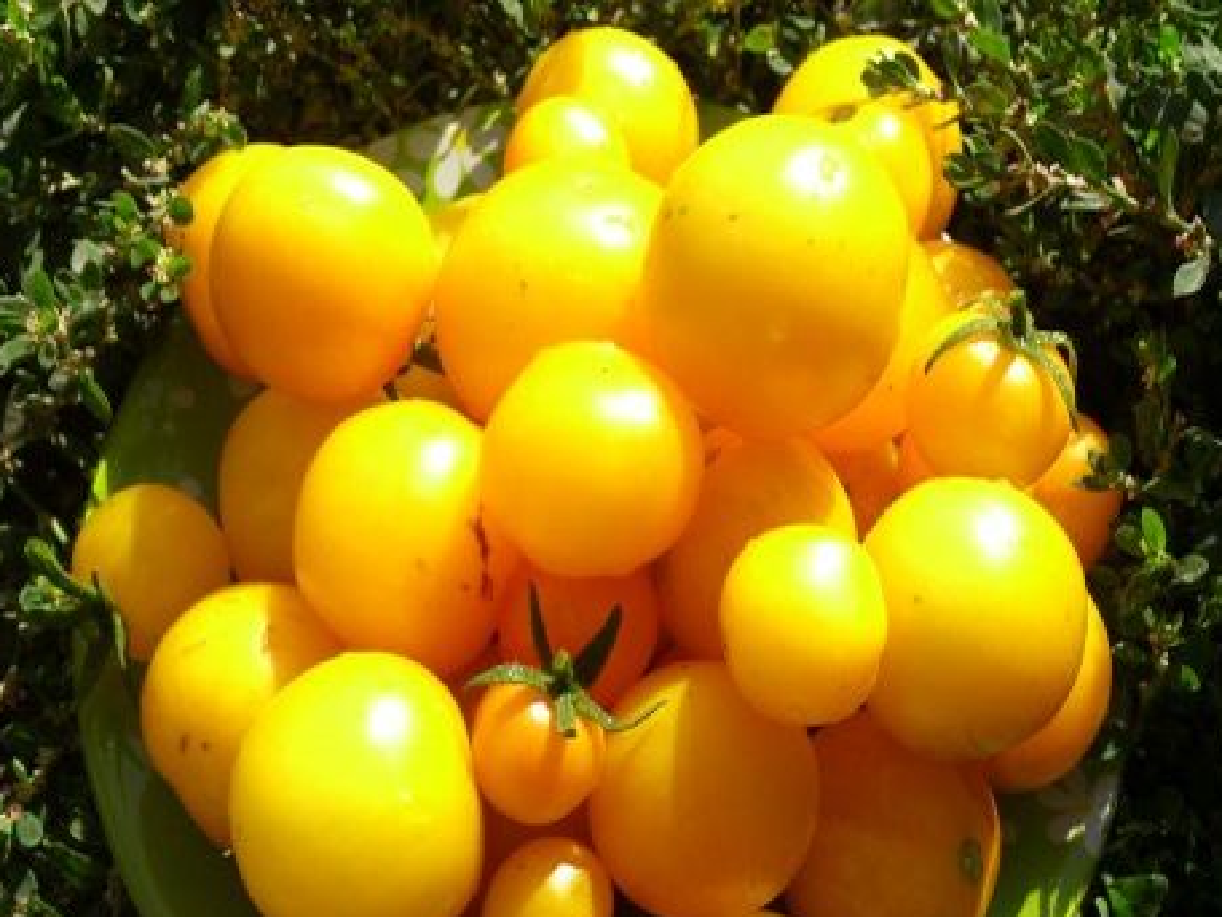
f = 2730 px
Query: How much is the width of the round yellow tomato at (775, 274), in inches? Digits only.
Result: 2.0
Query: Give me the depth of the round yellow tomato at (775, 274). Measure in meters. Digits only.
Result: 0.520
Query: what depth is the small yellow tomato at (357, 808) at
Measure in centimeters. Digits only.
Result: 50.9
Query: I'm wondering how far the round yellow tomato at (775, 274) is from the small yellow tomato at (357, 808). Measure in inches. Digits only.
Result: 5.0
